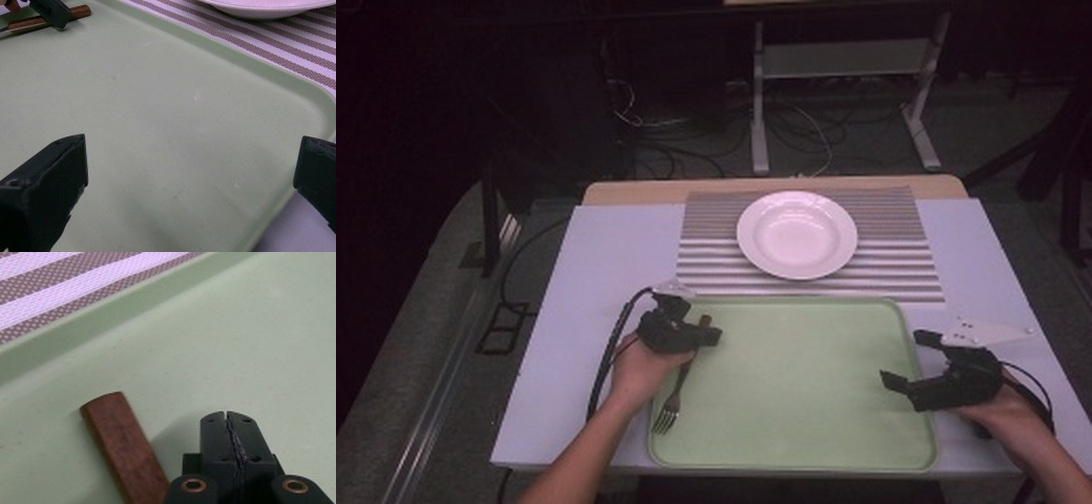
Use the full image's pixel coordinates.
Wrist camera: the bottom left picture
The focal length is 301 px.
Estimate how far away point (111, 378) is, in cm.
12.0
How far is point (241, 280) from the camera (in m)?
0.169
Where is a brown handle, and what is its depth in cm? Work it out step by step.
Location: (126, 456)
Opposite edges: (109, 466), (150, 445)
Apparent span = sqrt((150 - 109)^2 + (466 - 445)^2) = 46 px
Real span ≈ 1.6 cm
Depth = focal length * real span / apparent span = 301 * 1.6 / 46 = 10.5 cm
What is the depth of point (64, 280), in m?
0.136
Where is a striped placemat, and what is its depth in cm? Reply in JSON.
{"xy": [10, 294], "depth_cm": 12.5}
